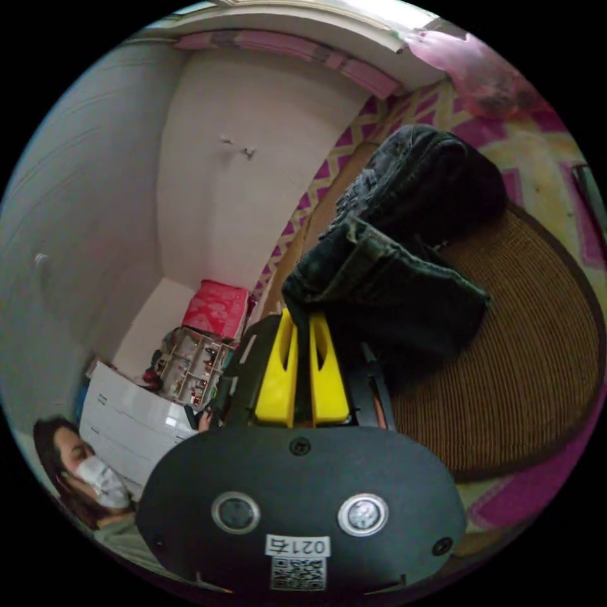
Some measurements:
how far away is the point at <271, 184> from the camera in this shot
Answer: roughly 163.8 cm
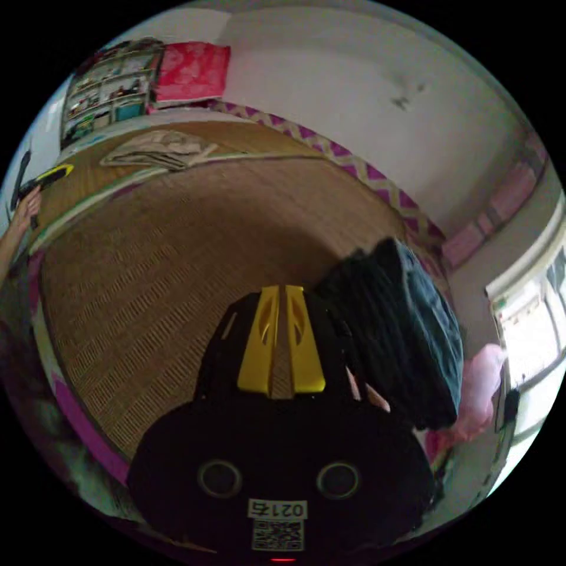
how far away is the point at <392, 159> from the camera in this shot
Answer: roughly 103.3 cm
